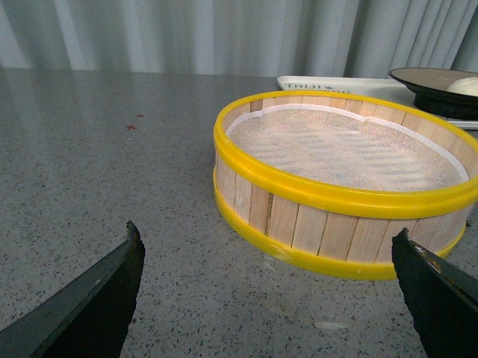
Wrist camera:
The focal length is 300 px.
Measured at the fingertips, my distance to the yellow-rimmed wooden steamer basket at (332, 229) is 9.3 centimetres.
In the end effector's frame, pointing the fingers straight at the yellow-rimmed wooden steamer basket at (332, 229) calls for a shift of 4.8 centimetres to the right and 4.5 centimetres down.
